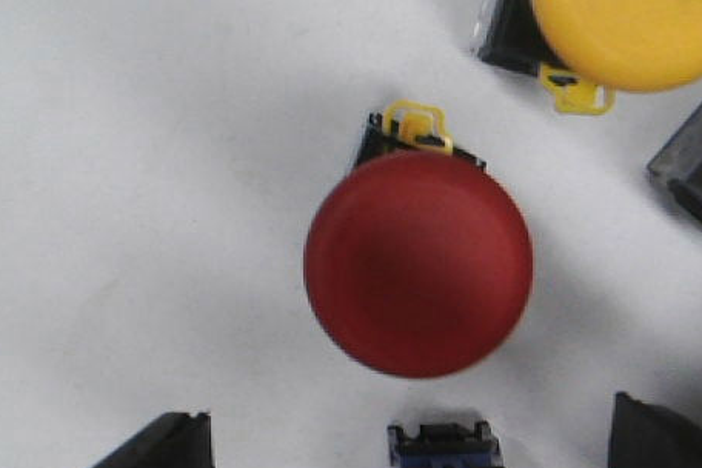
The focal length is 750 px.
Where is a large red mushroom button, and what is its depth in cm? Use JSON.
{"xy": [419, 262], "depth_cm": 12.4}
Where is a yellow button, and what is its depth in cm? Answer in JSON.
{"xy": [650, 8], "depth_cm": 11.7}
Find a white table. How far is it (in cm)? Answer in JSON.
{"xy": [100, 182], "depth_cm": 19.2}
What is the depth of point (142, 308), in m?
0.201
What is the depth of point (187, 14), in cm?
18.3
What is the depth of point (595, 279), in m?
0.207
